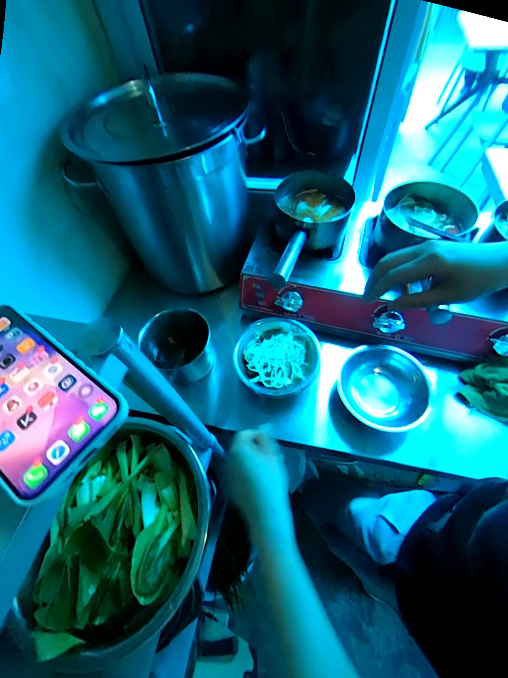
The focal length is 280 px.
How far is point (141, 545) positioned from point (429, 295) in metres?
0.47

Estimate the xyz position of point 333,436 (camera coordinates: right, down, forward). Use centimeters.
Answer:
(16.4, 20.2, 58.9)

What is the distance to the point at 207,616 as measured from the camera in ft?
2.77

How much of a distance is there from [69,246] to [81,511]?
54.4cm

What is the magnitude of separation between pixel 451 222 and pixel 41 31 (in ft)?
3.02

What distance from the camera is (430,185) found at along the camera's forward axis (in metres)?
0.66

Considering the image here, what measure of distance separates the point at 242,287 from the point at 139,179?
0.30m

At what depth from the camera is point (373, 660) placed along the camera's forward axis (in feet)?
2.92

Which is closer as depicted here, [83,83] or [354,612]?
[83,83]

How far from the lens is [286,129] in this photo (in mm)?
717

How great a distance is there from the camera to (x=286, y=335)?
67.1cm

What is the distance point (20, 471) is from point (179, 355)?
52.6 centimetres

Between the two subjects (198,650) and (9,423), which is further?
(198,650)

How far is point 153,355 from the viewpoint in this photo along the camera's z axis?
2.130 ft

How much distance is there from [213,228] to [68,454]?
2.086 ft

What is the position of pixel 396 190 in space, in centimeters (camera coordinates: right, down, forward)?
(33.7, -35.1, 66.8)

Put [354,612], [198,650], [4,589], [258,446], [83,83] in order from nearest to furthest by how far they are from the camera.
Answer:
[4,589], [258,446], [83,83], [198,650], [354,612]

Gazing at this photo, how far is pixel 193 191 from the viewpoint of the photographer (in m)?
0.61

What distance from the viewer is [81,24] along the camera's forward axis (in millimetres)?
611

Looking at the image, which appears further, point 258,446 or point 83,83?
point 83,83

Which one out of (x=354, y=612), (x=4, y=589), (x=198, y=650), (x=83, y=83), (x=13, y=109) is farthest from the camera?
(x=354, y=612)

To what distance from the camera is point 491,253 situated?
26.8 cm

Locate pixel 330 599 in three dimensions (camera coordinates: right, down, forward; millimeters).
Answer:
(264, 900, 978)
